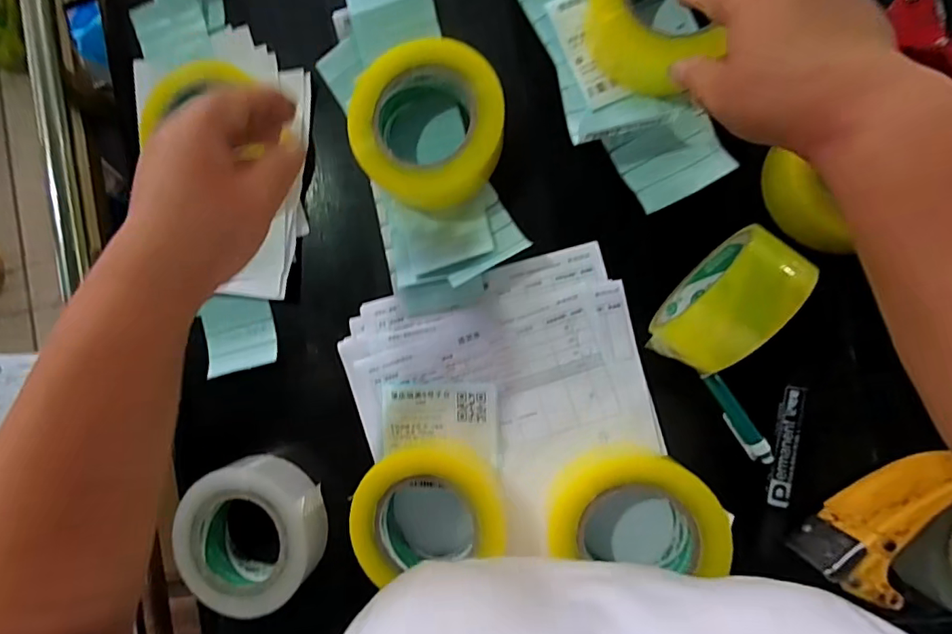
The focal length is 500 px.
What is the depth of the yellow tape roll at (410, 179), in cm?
42.5
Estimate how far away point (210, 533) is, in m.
0.435
